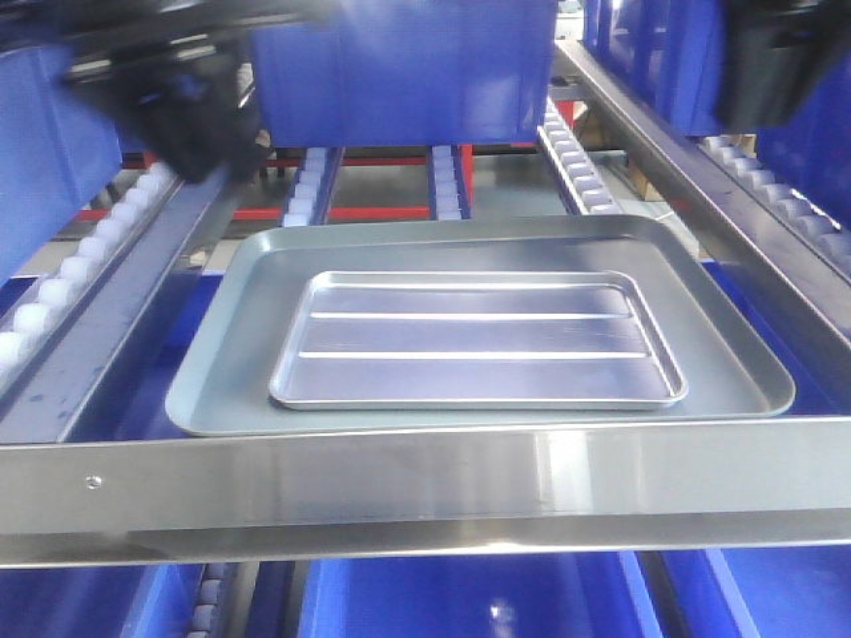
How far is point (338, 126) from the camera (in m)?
0.762
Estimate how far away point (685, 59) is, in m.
0.728
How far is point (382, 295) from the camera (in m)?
0.485
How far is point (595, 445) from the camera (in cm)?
33.5
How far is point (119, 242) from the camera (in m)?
0.611
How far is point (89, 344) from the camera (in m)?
0.415
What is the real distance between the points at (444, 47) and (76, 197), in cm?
40.7
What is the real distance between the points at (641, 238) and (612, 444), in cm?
25.9
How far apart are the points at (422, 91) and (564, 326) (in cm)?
41.0
